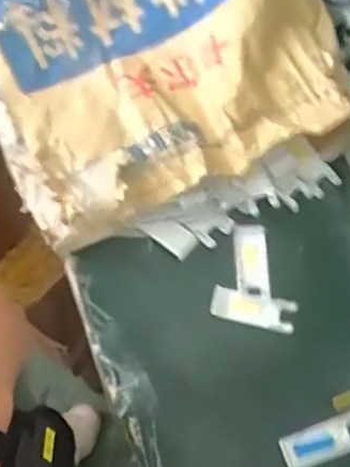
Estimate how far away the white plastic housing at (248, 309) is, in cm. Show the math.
Opposite edges: (211, 300), (293, 319)
Real size: about 11.0 cm
Size in pixels = sqrt((293 - 211)^2 + (319 - 300)^2) = 84 px
Focal length: about 620 px
Distance from the camera = focal length * real size / size in pixels = 620 * 11.0 / 84 = 81.2 cm
